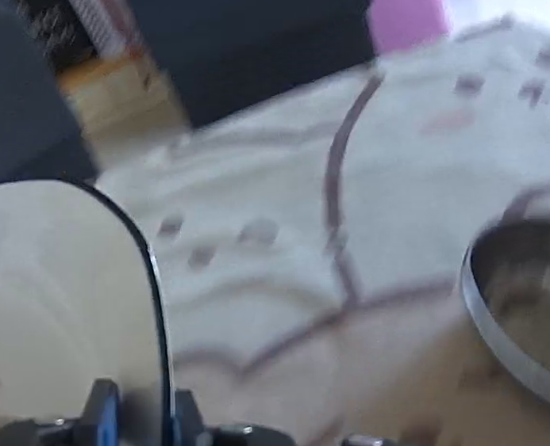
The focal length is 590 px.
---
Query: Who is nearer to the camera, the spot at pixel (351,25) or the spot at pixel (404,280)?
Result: The spot at pixel (404,280).
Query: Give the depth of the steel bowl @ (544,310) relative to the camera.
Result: Roughly 12.1 inches.
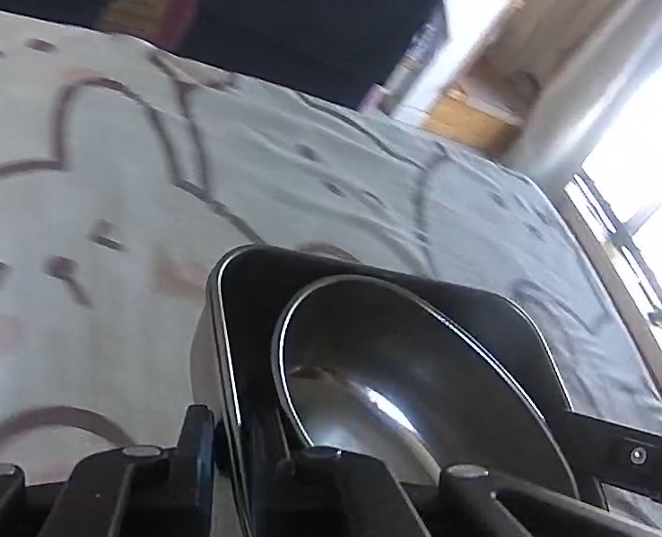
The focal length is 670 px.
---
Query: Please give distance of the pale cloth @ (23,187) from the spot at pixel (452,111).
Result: Roughly 100.8 inches.
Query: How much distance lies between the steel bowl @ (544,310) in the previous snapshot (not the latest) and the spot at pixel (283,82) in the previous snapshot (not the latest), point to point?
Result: Roughly 30.1 inches.
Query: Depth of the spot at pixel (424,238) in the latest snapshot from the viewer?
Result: Roughly 24.9 inches.
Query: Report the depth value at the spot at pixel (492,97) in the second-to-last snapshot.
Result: Roughly 17.7 inches.
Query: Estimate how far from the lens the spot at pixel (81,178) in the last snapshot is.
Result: Roughly 17.3 inches.
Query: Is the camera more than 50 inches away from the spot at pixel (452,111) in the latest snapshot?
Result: Yes.
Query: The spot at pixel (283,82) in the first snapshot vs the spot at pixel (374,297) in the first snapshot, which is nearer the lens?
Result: The spot at pixel (374,297) in the first snapshot.
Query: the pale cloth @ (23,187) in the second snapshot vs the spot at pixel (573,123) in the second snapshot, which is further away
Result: The spot at pixel (573,123) in the second snapshot.
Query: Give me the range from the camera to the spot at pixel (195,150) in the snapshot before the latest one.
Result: Roughly 19.7 inches.
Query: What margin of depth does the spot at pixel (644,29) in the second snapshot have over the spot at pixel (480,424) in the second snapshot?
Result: Roughly 93.8 inches.
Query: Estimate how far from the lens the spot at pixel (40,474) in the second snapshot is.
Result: Roughly 11.5 inches.
